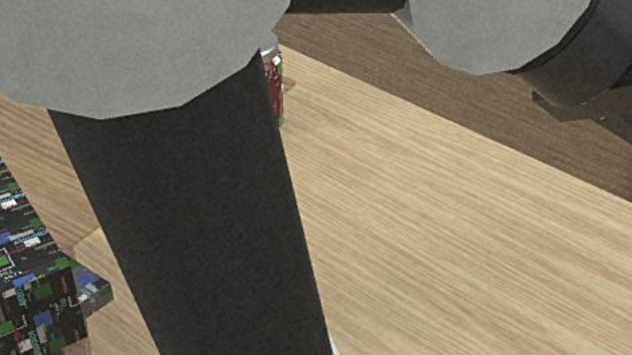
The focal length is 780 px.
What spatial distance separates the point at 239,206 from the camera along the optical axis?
302mm

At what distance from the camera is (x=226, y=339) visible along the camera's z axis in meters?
0.338

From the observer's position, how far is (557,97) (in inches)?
16.38

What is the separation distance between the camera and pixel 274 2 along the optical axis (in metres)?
0.237

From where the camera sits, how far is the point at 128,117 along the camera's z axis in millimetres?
264

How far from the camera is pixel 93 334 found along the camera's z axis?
2.239 feet

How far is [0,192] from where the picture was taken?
629 millimetres

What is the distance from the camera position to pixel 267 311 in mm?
339
